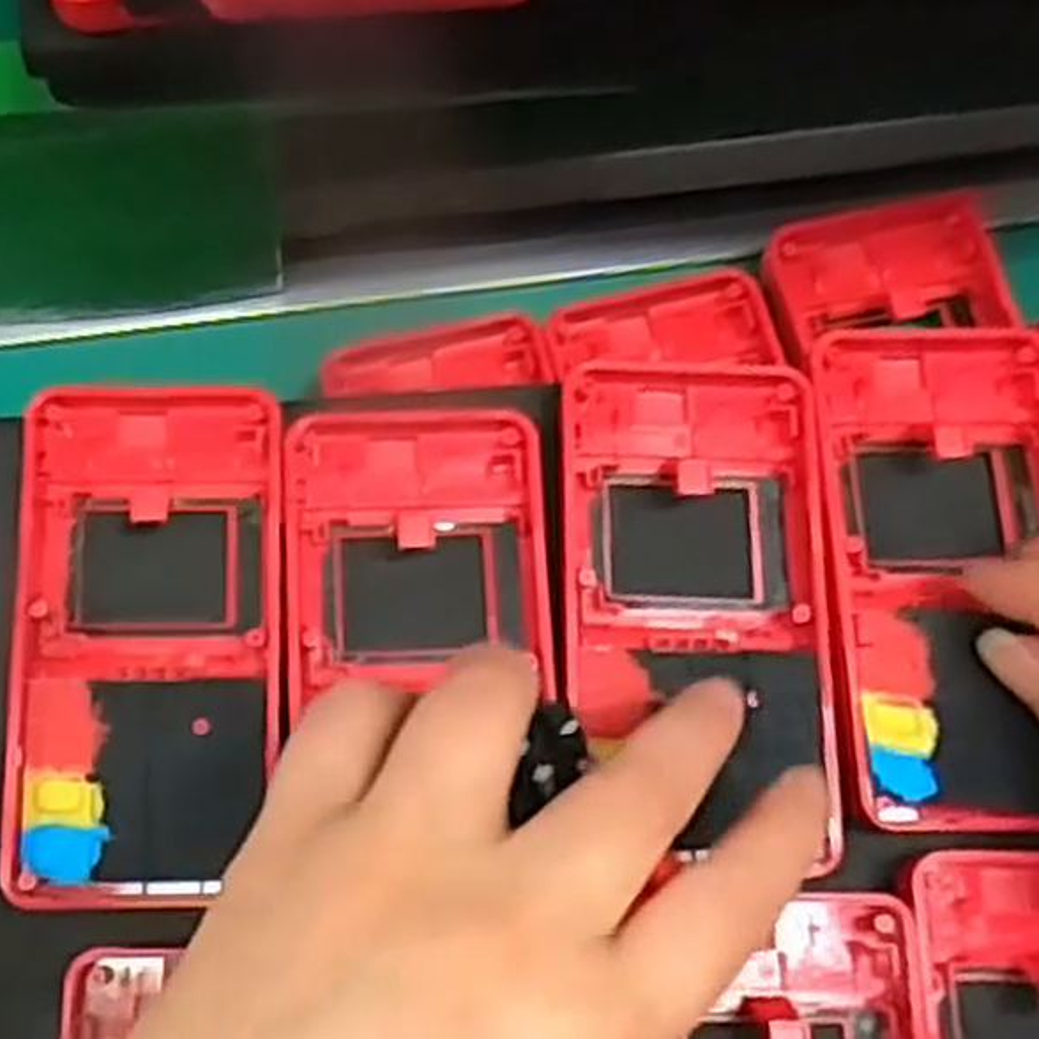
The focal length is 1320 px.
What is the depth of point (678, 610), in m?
0.312
